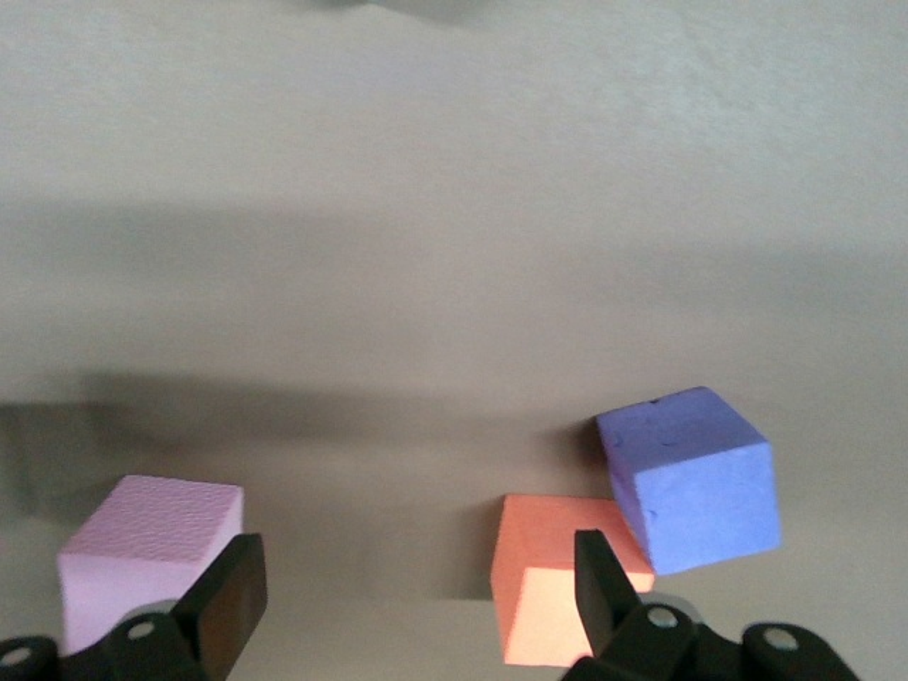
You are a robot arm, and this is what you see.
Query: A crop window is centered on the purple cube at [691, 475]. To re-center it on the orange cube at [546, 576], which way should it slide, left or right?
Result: left
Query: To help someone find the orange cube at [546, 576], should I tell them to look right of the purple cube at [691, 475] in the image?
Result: no
